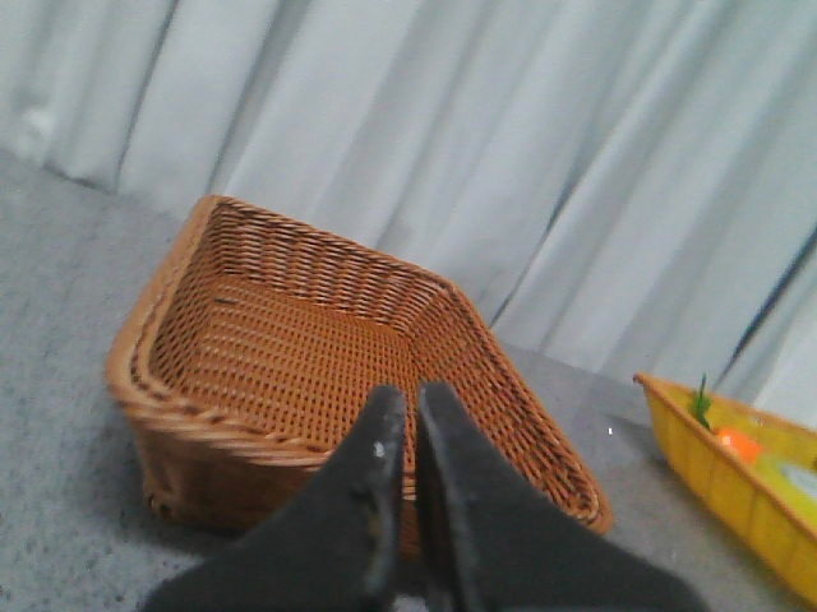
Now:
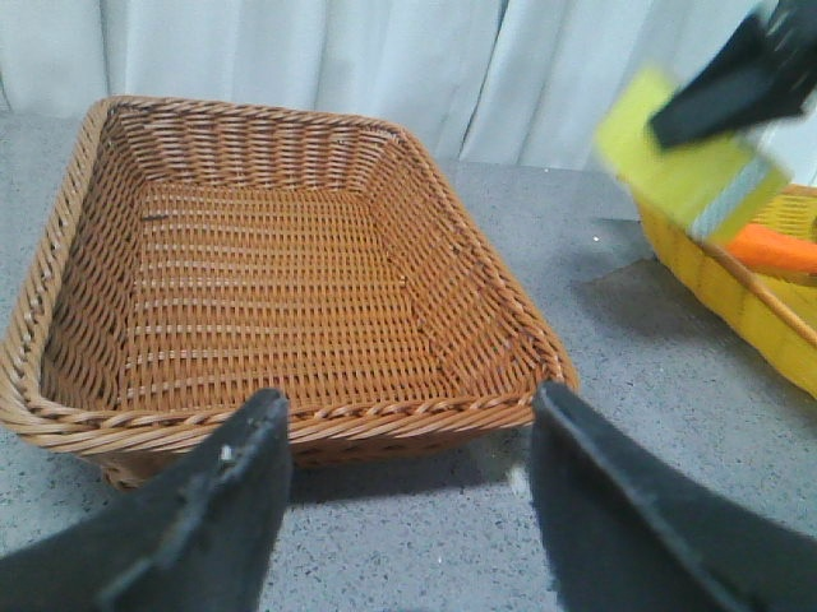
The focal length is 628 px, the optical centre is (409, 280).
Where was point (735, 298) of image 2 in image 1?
[745, 502]
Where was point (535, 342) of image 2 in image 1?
[570, 472]
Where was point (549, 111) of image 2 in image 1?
[575, 312]
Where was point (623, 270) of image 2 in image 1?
[635, 464]
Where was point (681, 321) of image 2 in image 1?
[690, 524]
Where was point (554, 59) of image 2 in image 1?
[588, 267]
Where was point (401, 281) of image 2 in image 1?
hidden
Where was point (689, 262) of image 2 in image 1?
[702, 466]
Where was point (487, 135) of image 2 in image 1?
[517, 319]
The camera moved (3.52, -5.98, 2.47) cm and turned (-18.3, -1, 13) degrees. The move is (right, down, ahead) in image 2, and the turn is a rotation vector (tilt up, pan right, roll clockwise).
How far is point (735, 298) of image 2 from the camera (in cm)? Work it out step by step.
Same point in image 1: (745, 502)
Lens distortion: small
Without the rotation = (745, 502) rotated by (18.3, 1, -13) degrees = (763, 217)
Parallax in y = 217 - 298 = -81 px
Pixels from centre = 217 - 280 = -63 px
Depth = (focal length * move down - pixels from centre * move ahead) / parallax = (628 * (-5.98) - (-63) * 2.47) / (-81) = (-3755.44 - (-155.61)) / (-81) = -3599.83 / (-81) = 44.4 cm
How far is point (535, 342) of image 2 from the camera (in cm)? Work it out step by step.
Same point in image 1: (570, 472)
Lens distortion: small
Without the rotation = (570, 472) rotated by (18.3, 1, -13) degrees = (592, 227)
Parallax in y = 227 - 342 = -115 px
Pixels from centre = 227 - 280 = -53 px
Depth = (focal length * move down - pixels from centre * move ahead) / parallax = (628 * (-5.98) - (-53) * 2.47) / (-115) = (-3755.44 - (-130.91)) / (-115) = -3624.53 / (-115) = 31.5 cm
